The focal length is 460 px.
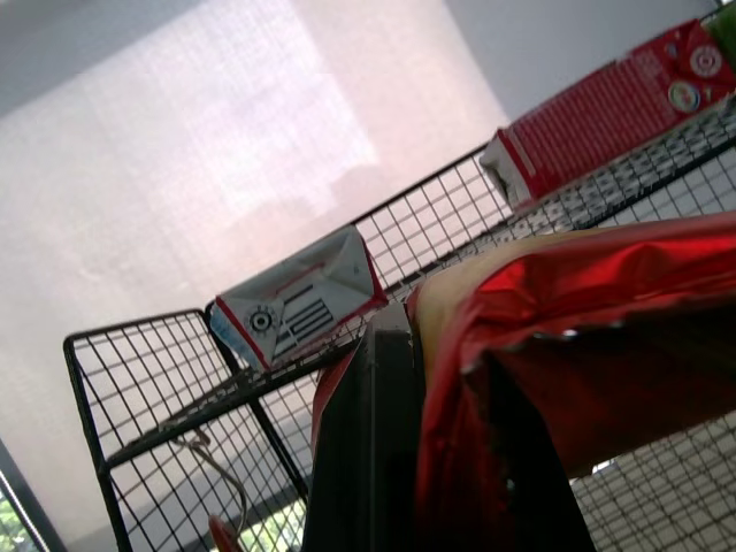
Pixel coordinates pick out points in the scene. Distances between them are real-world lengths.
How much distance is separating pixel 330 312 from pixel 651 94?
8.42 inches

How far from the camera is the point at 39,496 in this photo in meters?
0.760

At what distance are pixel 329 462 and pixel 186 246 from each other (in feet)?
2.469

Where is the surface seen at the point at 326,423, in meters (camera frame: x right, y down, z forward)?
(-0.007, 0.023, 0.070)

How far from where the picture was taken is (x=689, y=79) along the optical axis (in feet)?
0.807

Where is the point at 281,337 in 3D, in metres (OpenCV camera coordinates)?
(-0.041, 0.028, 0.213)

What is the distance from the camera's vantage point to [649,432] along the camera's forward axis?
9.3cm

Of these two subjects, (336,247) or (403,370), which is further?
(336,247)

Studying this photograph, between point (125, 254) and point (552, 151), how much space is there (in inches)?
27.85

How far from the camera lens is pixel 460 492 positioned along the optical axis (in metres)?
0.065

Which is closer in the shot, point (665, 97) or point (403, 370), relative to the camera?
point (403, 370)

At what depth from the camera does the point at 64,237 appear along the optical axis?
0.746 metres

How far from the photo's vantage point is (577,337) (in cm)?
7.2

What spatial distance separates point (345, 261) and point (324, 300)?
2.1 centimetres

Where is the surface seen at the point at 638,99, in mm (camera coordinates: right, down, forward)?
(151, -100, 250)

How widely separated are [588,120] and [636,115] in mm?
25

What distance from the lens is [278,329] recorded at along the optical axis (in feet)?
0.699

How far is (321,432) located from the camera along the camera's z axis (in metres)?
0.070

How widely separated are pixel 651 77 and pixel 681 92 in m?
0.018

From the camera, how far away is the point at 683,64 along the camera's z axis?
0.246m
